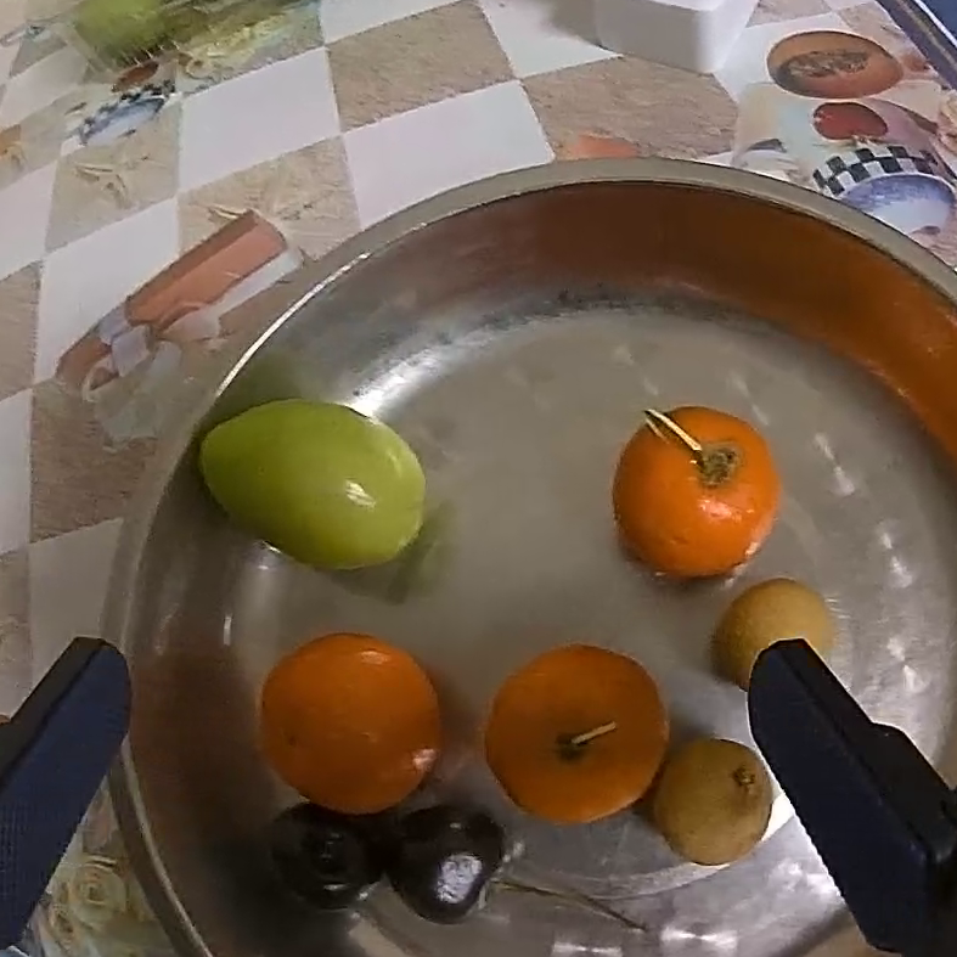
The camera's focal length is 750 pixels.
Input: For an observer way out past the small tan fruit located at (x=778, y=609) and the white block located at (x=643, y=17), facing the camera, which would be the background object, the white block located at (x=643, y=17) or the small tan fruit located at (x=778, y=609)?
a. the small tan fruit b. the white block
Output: a
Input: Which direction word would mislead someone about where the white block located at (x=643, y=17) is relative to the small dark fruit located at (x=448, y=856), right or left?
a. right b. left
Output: b
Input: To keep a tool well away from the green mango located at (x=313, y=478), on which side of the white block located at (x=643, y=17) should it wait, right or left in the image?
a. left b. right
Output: b
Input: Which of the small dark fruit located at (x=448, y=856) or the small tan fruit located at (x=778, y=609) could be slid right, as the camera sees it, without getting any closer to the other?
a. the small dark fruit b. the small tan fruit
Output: b
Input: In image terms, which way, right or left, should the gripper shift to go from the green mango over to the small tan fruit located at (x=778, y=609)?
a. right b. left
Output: a
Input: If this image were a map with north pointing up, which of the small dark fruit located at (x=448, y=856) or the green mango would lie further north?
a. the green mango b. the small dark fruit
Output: a
